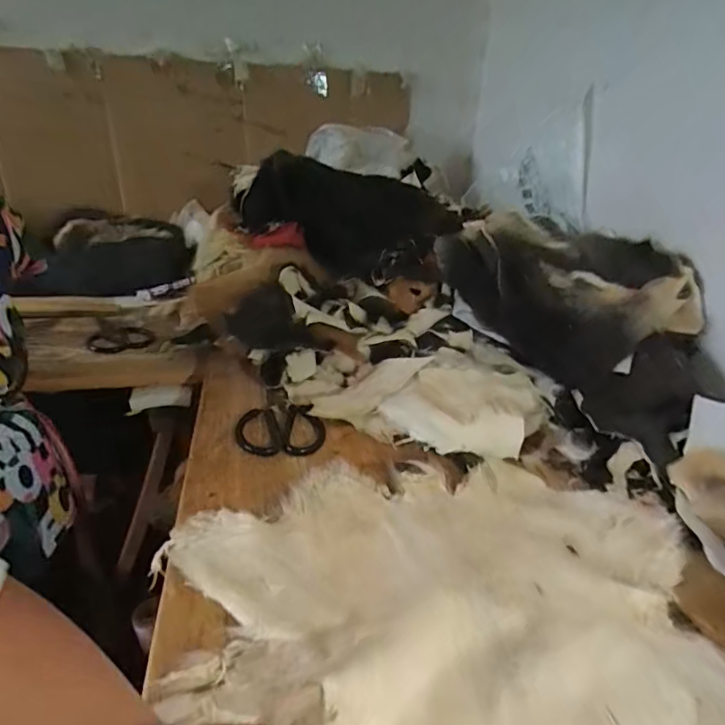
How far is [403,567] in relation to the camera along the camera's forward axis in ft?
1.448

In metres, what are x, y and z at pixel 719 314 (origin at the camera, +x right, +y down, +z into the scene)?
(0.763, -0.102, 1.072)

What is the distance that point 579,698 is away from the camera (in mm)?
365

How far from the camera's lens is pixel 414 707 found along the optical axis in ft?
1.126

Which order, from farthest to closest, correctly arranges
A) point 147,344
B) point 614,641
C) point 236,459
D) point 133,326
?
point 133,326, point 147,344, point 236,459, point 614,641

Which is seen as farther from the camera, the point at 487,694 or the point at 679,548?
the point at 679,548

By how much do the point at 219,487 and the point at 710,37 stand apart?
0.952m

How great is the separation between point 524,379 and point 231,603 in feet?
1.523

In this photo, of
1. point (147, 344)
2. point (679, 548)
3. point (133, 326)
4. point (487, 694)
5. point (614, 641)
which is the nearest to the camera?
point (487, 694)

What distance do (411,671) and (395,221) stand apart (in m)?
0.942

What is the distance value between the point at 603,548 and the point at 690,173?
0.771m

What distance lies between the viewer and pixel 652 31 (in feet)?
2.524

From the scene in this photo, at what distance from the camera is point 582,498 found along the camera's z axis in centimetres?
55.8

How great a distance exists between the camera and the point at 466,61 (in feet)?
4.171

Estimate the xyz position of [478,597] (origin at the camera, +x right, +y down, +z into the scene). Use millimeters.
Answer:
(99, 200, 427)

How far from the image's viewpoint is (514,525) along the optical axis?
0.517 m

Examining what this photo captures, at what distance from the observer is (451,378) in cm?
66.0

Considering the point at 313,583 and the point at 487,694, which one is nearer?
the point at 487,694

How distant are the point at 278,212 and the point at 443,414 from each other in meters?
0.594

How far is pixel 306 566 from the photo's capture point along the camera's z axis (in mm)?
445

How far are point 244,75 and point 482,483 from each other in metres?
1.165

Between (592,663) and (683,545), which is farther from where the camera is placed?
(683,545)

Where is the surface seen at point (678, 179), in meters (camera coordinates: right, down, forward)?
(0.584, -0.339, 0.927)
